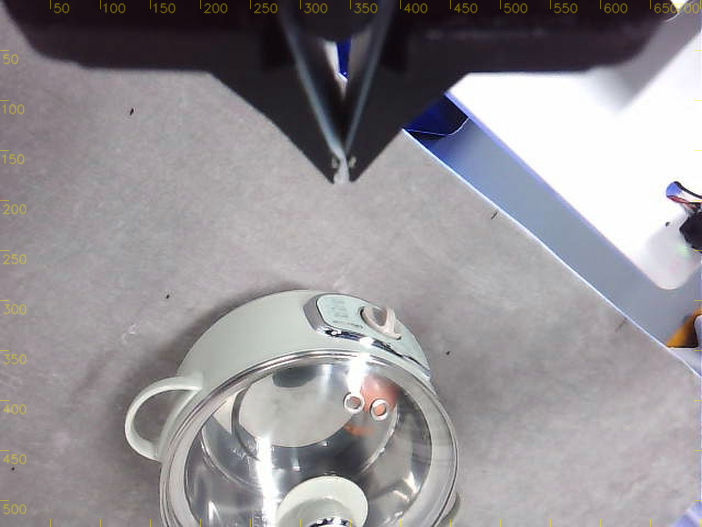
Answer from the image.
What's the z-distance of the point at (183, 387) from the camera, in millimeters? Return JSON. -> {"answer_mm": 368}
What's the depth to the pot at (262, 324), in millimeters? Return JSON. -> {"answer_mm": 405}
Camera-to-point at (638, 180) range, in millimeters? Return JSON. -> {"answer_mm": 506}
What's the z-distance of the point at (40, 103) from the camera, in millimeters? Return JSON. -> {"answer_mm": 396}
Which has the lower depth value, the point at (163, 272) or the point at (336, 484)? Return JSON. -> {"answer": "point at (336, 484)"}
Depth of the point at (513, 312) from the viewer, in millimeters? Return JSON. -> {"answer_mm": 542}
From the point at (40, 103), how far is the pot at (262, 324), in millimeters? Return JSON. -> {"answer_mm": 250}
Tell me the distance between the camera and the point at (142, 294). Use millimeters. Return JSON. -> {"answer_mm": 463}
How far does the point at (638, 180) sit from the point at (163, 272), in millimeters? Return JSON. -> {"answer_mm": 478}
